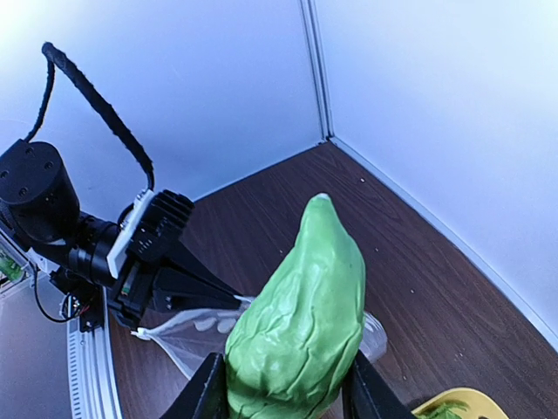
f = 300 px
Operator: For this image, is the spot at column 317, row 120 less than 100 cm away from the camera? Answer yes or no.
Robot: yes
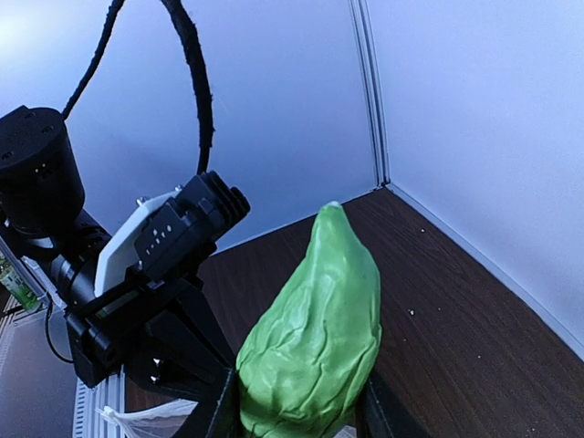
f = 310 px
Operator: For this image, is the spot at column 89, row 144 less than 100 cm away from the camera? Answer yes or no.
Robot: yes
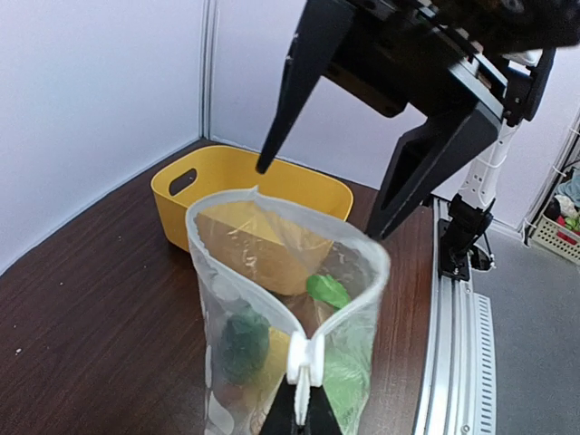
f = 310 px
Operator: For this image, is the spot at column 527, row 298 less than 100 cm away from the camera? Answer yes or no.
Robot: yes
